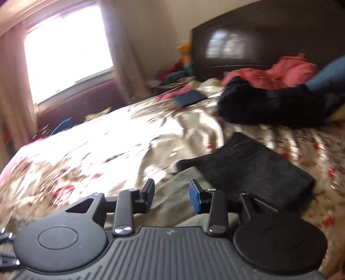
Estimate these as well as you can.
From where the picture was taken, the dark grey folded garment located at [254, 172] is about 25 cm away.
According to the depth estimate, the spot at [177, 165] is 30 cm from the camera.
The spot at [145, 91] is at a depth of 200 cm.
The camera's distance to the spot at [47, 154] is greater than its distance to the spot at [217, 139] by 31 cm.
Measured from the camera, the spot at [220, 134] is 43 cm away.
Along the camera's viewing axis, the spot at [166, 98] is 105 cm out.
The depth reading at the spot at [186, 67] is 162 cm.
